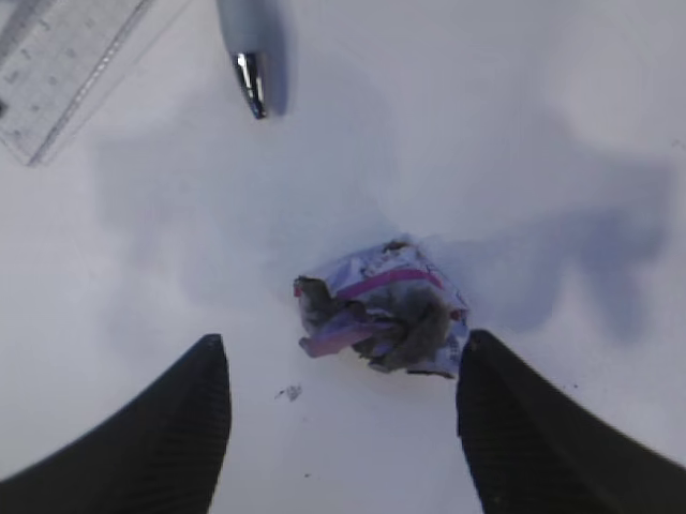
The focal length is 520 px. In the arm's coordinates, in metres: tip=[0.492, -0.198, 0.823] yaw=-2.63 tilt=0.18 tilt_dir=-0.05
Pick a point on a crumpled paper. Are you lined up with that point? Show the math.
Crumpled paper: at (381, 311)
Going straight down, the gripper lands at: (345, 324)
Error right in the image ≈ 0.008 m
Error up in the image ≈ 0.005 m
Image right, in the arm's axes = (cos(yaw), sin(yaw)) = (cos(-2.63), sin(-2.63)) = (-0.872, -0.490)
Image up, in the arm's axes = (-sin(yaw), cos(yaw)) = (0.490, -0.872)
Move = error right · image right + error up · image up = 0.008 · (-0.872, -0.490) + 0.005 · (0.490, -0.872) = (-0.005, -0.008) m
Goal = tip + move = (0.492, -0.198) + (-0.005, -0.008) = (0.487, -0.206) m
Distance to move = √((-0.005)² + (-0.008)²) = 0.009 m
Lined up (within 0.02 m)? 0.009 < 0.02, so yes
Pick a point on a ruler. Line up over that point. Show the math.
Ruler: at (66, 66)
Going straight down, the gripper lands at: (345, 324)
Error right in the image ≈ -0.080 m
Error up in the image ≈ 0.060 m
Image right, in the arm's axes = (cos(yaw), sin(yaw)) = (cos(-2.63), sin(-2.63)) = (-0.872, -0.490)
Image up, in the arm's axes = (-sin(yaw), cos(yaw)) = (0.490, -0.872)
Move = error right · image right + error up · image up = -0.080 · (-0.872, -0.490) + 0.060 · (0.490, -0.872) = (0.099, -0.013) m
Goal = tip + move = (0.492, -0.198) + (0.099, -0.013) = (0.591, -0.211) m
Distance to move = √(0.099² + (-0.013)²) = 0.100 m
Lined up before moving (within 0.02 m)? 0.100 ≥ 0.02, so no
